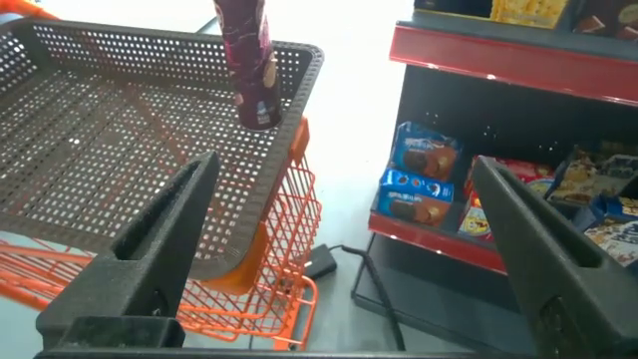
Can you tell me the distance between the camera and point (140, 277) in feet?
0.243

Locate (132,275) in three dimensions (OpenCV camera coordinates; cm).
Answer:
(-4.3, 2.1, 7.4)

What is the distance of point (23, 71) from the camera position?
20.00 inches

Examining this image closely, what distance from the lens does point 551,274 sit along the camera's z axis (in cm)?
8.0

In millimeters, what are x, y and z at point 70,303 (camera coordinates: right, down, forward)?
(-52, 26, 68)

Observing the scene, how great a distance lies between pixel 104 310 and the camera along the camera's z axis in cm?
6.6

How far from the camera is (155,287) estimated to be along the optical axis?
79mm

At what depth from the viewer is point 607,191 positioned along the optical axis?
0.499m

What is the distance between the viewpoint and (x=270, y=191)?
0.973ft

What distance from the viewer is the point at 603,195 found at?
0.486 m

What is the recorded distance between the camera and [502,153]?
652 millimetres
